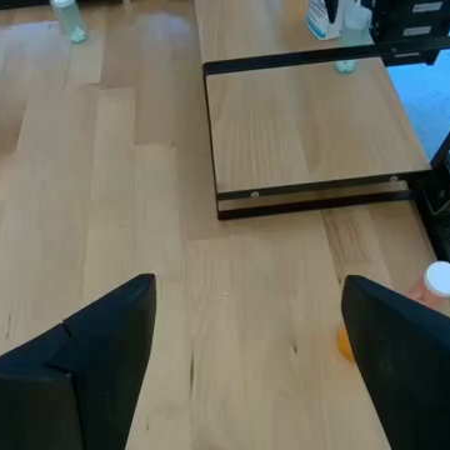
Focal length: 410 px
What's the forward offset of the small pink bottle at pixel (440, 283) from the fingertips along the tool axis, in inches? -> About 6.7in.
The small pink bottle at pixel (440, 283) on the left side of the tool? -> No.
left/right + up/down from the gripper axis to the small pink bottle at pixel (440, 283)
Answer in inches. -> Right: 6.2in, down: 3.3in.
